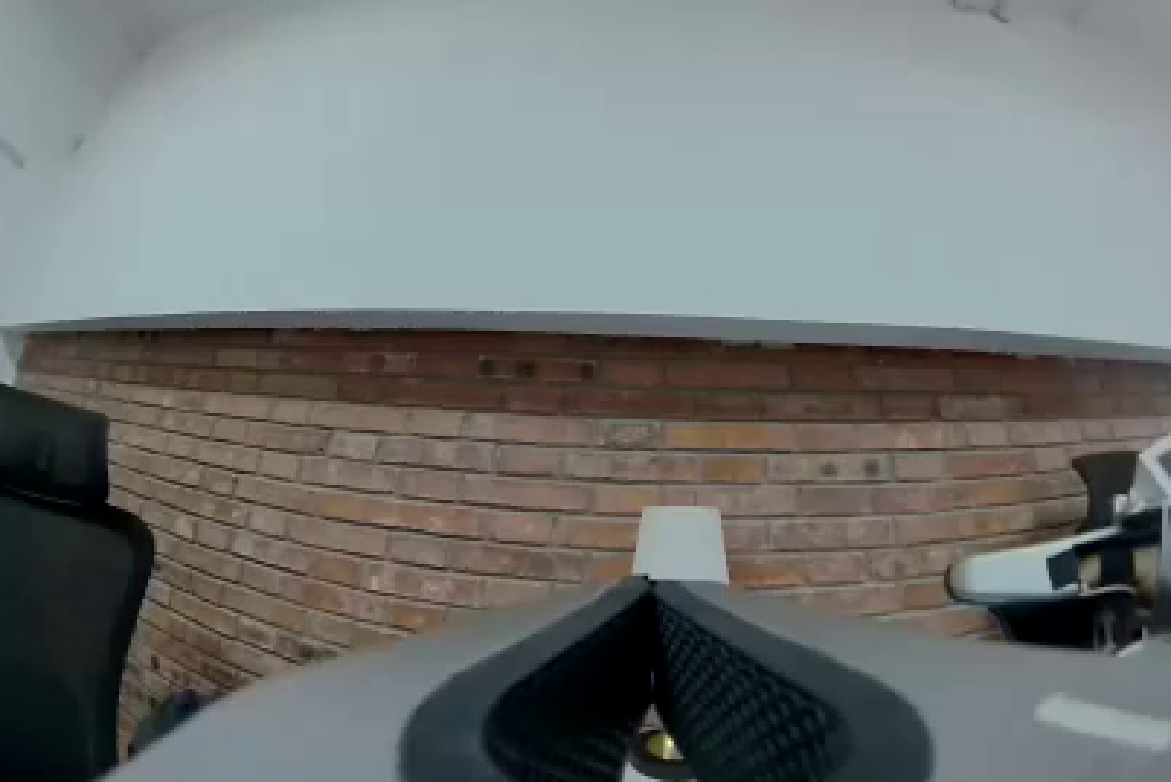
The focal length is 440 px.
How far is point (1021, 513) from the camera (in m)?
0.691
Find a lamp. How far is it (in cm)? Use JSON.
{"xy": [681, 547], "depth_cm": 56.8}
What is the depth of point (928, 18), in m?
1.010
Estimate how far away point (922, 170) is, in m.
0.797
